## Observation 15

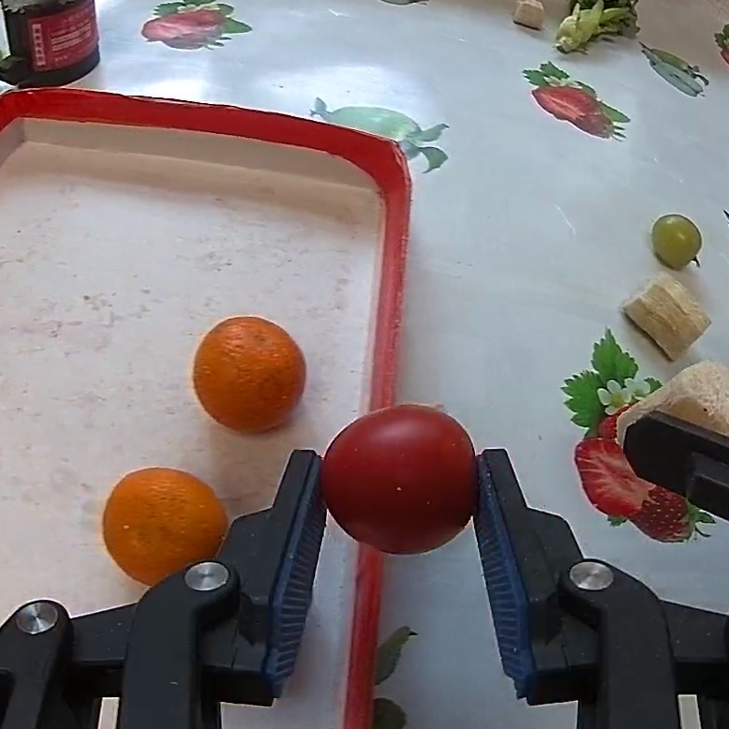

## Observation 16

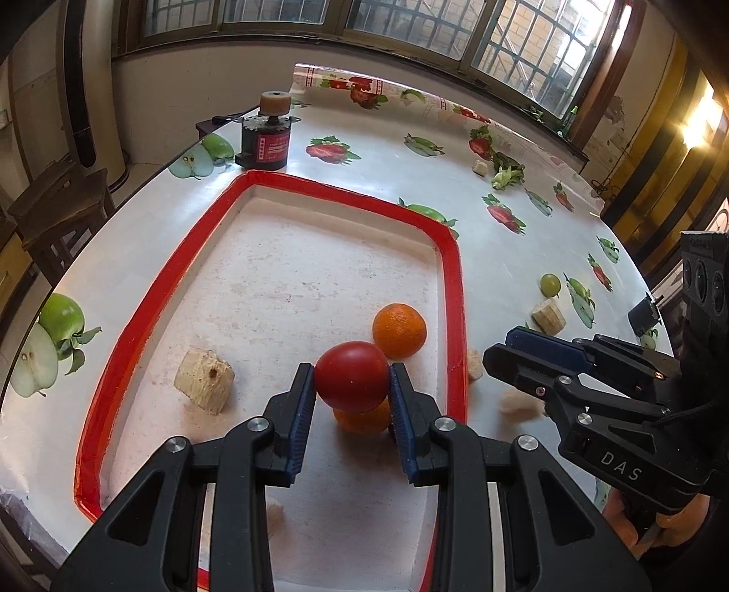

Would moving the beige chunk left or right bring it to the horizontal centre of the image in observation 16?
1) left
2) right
2
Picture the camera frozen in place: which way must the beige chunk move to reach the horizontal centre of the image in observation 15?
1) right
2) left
2
